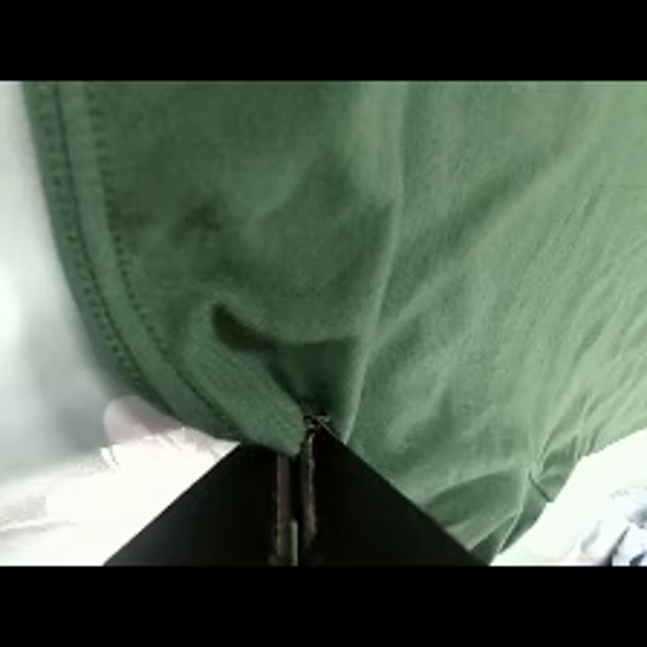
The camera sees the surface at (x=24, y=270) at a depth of 10.2 centimetres.
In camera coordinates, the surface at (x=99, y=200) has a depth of 10.1 centimetres.
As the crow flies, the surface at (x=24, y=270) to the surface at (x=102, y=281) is 1.1 centimetres.
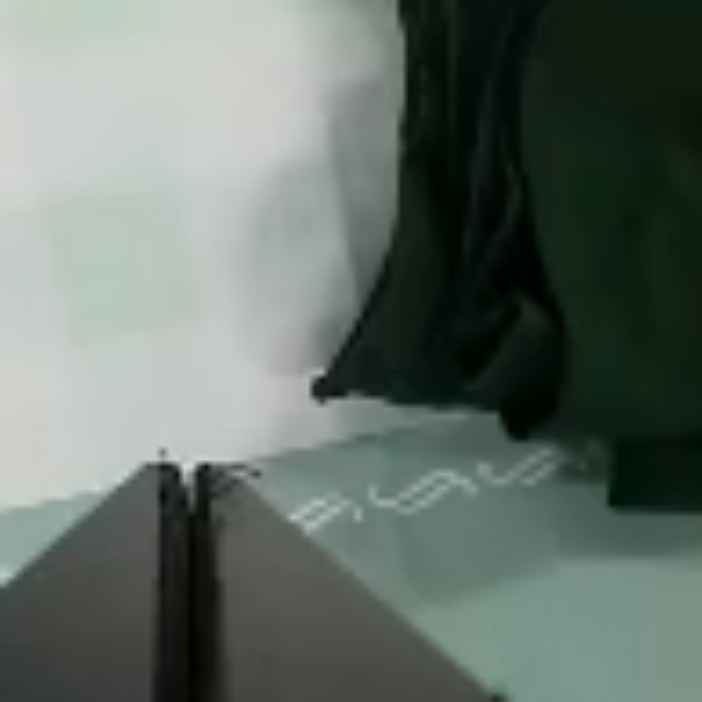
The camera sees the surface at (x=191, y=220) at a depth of 46.8 centimetres.
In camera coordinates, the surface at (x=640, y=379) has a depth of 47.4 centimetres.
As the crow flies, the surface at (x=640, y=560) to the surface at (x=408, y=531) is 7.3 centimetres.
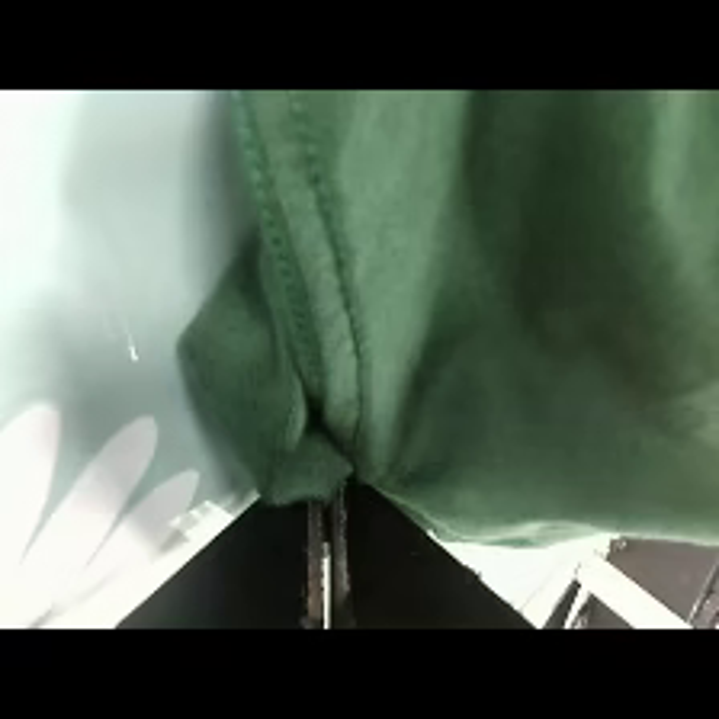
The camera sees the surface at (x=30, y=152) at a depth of 8.8 centimetres.
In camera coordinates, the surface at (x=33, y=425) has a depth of 10.5 centimetres.
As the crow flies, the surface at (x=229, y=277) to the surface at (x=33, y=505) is 4.5 centimetres.
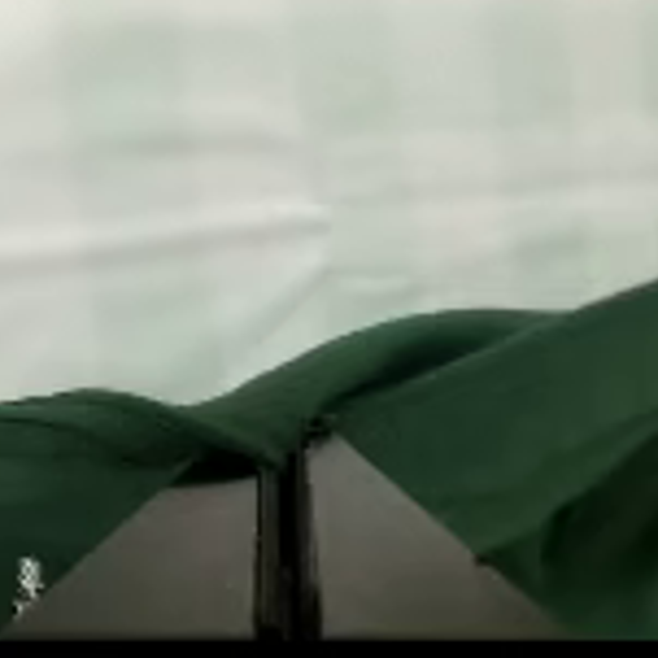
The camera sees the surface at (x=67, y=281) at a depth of 30.0 centimetres.
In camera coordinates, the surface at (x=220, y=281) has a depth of 32.4 centimetres.
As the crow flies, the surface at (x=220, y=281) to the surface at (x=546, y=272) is 13.2 centimetres.
